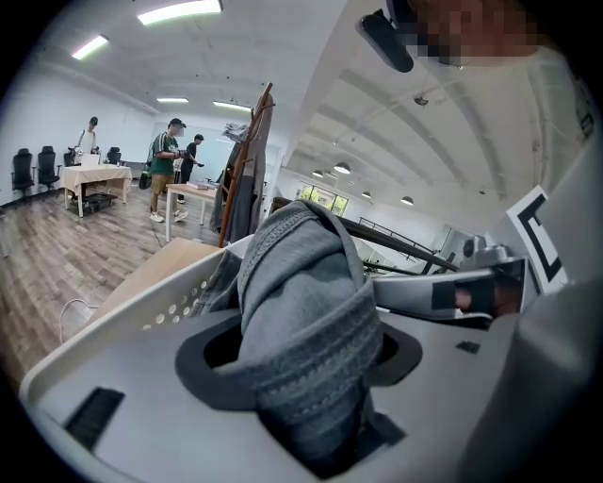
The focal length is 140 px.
Input: Work out which of the spot at pixel x=409, y=224 and the spot at pixel x=183, y=284 is closer to the camera.
Output: spot at pixel x=183, y=284
Input: Work out which of the spot at pixel x=337, y=136 and the spot at pixel x=418, y=190 is closer to the camera.
Output: spot at pixel x=337, y=136
Input: Work out which of the spot at pixel x=431, y=224 and the spot at pixel x=363, y=116 is closer to the camera.
Output: spot at pixel x=363, y=116
Input: How far away from the viewer does the spot at pixel x=325, y=154 sit? (Unit: m)
Output: 5.77
Input: Give an estimate of the distance between the spot at pixel x=418, y=190 and the spot at pixel x=325, y=154. (Unit: m)
Output: 4.40
Input: how far is it the spot at pixel x=337, y=136 to the spot at pixel x=409, y=224
(Unit: m)
Output: 4.82
Input: Not the pixel distance, the real one: how far is the spot at pixel x=363, y=116 from the spot at pixel x=183, y=284? (Unit: m)
Output: 4.64
